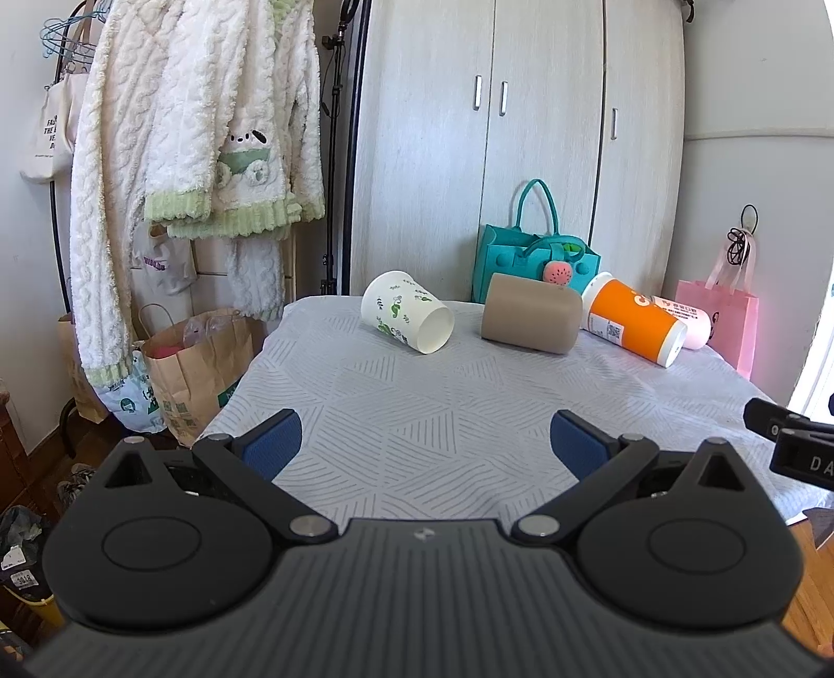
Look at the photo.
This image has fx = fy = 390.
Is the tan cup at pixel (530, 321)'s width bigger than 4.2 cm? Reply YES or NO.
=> YES
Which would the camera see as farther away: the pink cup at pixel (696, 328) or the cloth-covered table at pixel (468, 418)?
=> the pink cup
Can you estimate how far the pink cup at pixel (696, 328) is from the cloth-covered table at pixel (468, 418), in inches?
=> 15.0 in
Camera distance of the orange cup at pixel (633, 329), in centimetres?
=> 41.8 cm
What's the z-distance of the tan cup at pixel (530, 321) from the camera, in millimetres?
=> 396 mm
